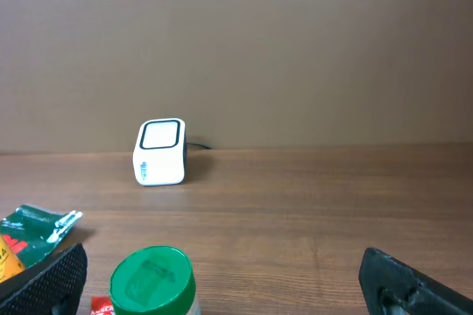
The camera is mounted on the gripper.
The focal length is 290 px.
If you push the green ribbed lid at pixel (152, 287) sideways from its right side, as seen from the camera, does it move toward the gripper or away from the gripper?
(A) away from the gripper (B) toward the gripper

A

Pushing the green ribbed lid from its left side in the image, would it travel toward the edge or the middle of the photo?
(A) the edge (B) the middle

B

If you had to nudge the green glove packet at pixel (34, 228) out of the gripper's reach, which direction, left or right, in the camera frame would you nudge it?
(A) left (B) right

A

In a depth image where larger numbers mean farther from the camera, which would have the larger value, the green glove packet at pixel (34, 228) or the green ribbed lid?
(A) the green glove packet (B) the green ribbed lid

A

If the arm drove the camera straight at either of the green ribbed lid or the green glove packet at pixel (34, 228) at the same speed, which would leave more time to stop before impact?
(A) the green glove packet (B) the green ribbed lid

A

